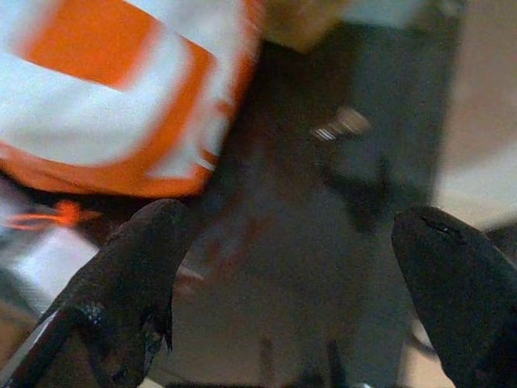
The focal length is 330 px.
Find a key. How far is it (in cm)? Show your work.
Location: (339, 124)
Edge pixels: (325, 141), (360, 113)
Apparent size = √((360 - 325)² + (141 - 113)²) = 45 px
Physical size ≈ 5.0 cm
Depth = focal length × physical size / apparent size = 330 × 5.0 / 45 = 36.7 cm
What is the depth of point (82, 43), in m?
0.181
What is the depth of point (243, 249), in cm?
29.5
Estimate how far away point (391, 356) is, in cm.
24.3
